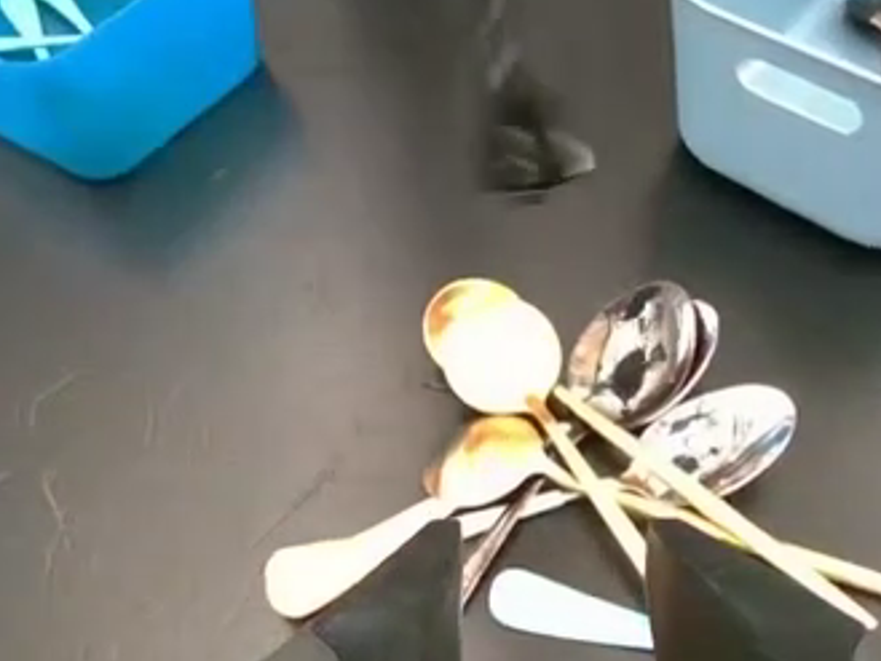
Relative to the gripper, how far over to the left or right is the silver spoon near (633, 362) in meters? right by 0.040
What distance along the pointing axis separates the jaws from the silver spoon near (633, 362) in meters? Just the number. 0.166
